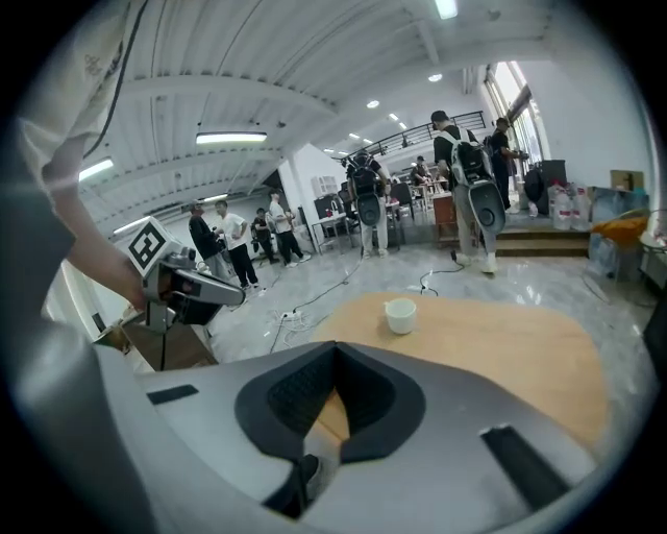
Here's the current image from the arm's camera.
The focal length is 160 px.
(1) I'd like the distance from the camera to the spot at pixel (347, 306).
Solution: The spot at pixel (347, 306) sits about 75.3 centimeters away.
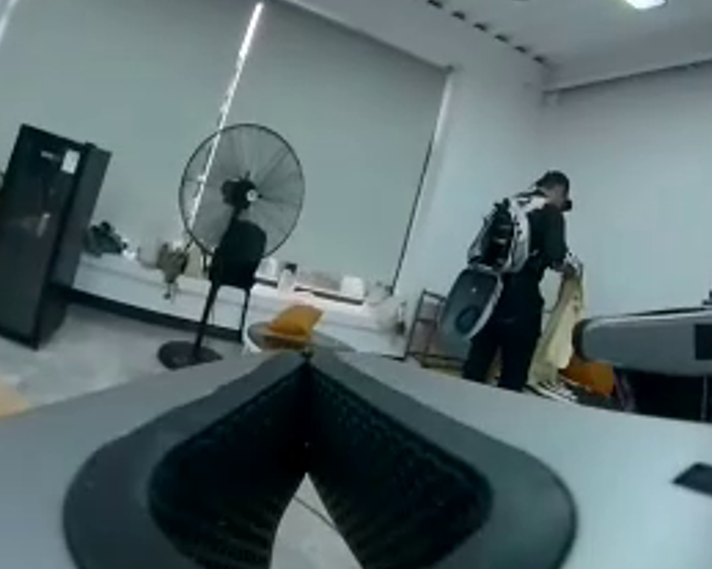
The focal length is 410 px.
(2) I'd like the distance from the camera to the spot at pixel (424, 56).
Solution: The spot at pixel (424, 56) sits about 311.5 centimeters away.
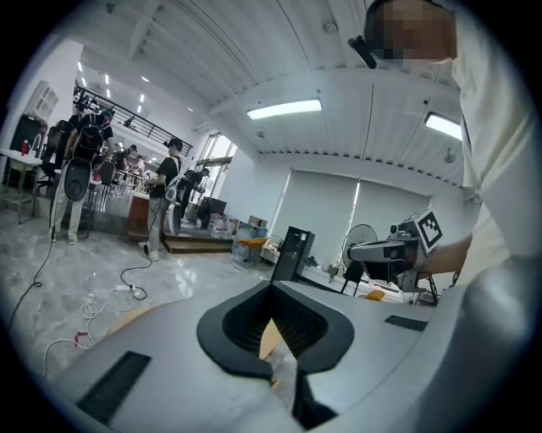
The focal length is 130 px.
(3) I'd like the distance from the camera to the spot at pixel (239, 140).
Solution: The spot at pixel (239, 140) sits about 316.1 centimeters away.
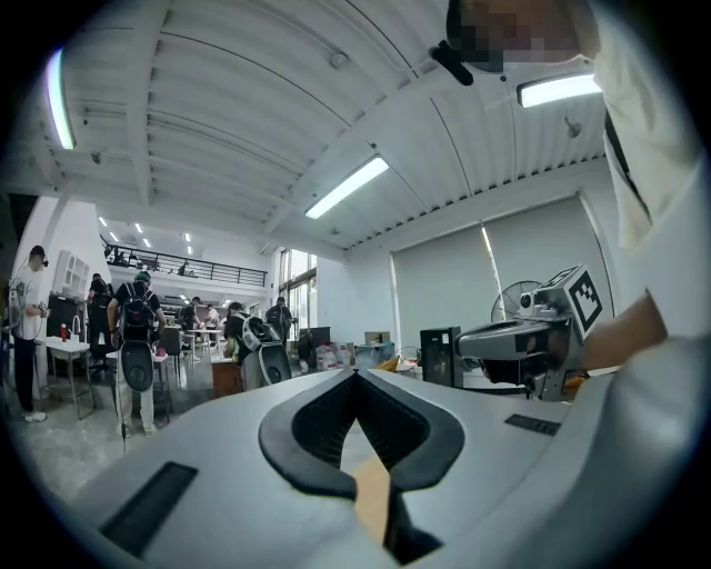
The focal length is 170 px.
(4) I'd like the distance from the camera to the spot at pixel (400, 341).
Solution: The spot at pixel (400, 341) sits about 312.5 centimeters away.
